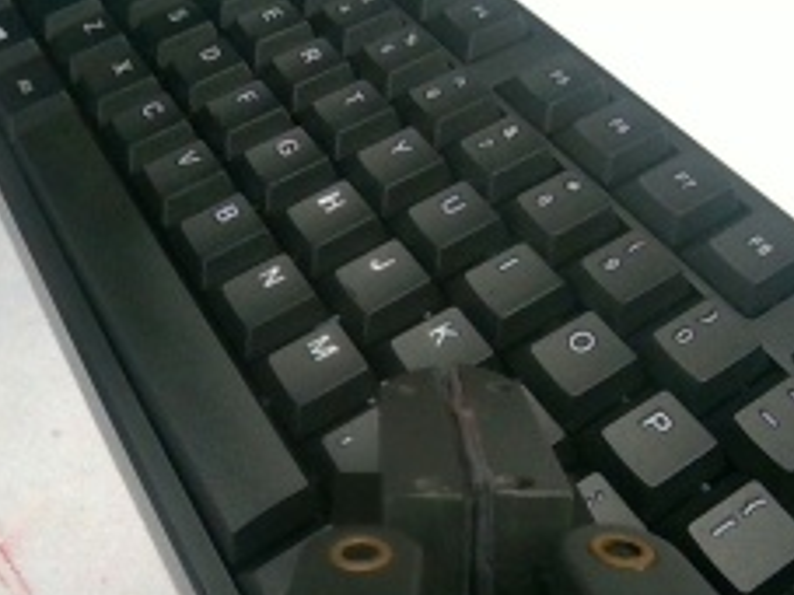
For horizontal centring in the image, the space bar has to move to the right.
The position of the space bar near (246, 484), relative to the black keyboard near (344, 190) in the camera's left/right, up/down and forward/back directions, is 0.014 meters to the left, 0.054 meters down and 0.028 meters back.
